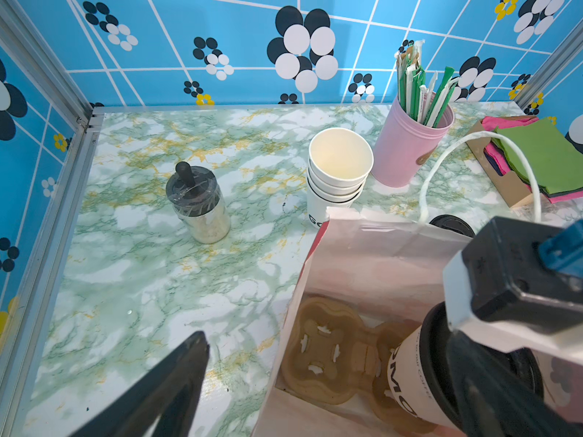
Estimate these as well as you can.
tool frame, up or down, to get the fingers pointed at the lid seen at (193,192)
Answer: down
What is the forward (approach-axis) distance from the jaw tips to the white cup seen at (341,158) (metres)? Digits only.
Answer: 0.297
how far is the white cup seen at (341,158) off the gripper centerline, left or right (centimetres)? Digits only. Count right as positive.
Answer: 2.8
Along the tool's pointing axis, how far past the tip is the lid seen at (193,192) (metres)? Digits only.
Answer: 0.230
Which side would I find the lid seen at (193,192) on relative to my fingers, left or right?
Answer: left
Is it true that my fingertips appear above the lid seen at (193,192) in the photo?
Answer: no
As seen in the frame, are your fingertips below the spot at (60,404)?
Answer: no
